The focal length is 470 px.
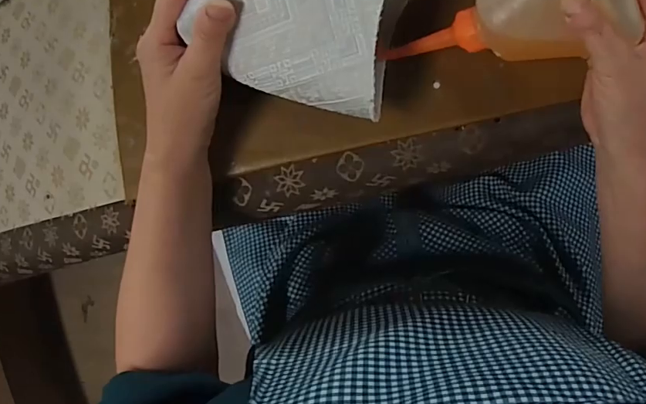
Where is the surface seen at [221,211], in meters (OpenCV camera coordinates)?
(-0.084, 0.009, 0.383)

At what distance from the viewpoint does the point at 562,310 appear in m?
0.40

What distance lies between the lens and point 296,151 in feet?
1.19

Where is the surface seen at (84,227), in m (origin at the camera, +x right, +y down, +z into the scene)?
(-0.237, 0.030, 0.424)

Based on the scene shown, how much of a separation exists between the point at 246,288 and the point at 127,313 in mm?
269

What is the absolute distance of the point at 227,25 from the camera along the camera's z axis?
0.944 ft

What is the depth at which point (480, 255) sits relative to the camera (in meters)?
0.49

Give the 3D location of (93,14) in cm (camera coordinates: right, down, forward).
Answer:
(-24.1, -17.7, 41.2)

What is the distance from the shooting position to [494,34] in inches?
10.50

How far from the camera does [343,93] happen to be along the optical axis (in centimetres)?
29.3

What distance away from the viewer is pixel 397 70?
33.4cm

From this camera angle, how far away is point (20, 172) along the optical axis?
1.477ft

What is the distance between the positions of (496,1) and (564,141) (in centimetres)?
13.5

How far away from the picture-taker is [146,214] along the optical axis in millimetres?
334
